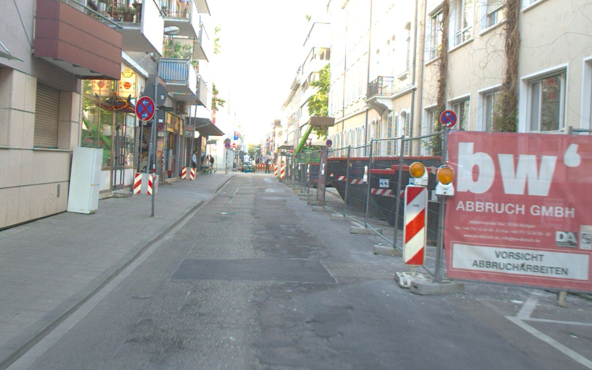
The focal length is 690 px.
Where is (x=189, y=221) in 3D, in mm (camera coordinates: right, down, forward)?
(-2996, 969, 19314)

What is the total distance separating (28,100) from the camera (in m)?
12.7

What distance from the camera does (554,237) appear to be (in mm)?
8451

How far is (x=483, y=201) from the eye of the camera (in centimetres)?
867

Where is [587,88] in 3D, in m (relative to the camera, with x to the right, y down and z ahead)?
(6.48, -2.04, 15.64)

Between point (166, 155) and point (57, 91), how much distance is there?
2030cm

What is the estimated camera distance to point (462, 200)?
8.71 m

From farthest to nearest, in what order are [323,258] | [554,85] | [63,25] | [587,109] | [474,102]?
[474,102] > [554,85] > [587,109] > [63,25] > [323,258]

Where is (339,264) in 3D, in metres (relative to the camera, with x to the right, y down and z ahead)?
(0.71, 1.24, 11.50)

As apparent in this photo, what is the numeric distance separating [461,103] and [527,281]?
17596 millimetres

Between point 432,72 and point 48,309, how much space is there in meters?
24.0

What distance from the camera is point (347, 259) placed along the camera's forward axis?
11974 mm

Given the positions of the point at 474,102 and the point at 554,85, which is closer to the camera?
the point at 554,85

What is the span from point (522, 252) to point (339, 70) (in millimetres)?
51424

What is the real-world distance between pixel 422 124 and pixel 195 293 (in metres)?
22.9

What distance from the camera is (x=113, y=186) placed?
25447 mm

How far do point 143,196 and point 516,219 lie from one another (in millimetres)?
18947

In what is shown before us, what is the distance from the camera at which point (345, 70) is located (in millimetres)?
55212

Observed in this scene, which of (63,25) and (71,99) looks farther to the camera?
(71,99)

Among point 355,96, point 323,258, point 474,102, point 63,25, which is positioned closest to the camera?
point 323,258

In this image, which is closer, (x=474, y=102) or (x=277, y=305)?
(x=277, y=305)

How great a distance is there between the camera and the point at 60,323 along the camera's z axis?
668 cm

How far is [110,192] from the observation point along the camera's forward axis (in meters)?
25.5
